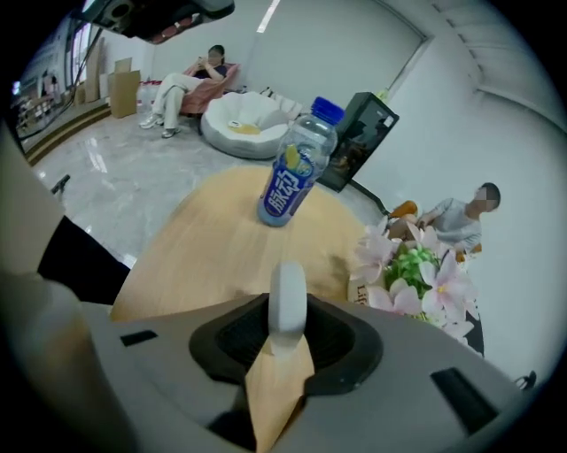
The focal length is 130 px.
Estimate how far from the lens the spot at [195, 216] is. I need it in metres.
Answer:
0.19
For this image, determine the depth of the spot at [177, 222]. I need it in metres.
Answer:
0.17
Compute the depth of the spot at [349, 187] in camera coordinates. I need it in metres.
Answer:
1.85
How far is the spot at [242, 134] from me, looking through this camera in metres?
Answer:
1.04
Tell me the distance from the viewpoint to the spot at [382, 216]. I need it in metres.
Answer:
1.80
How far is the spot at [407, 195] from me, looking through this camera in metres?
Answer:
1.56
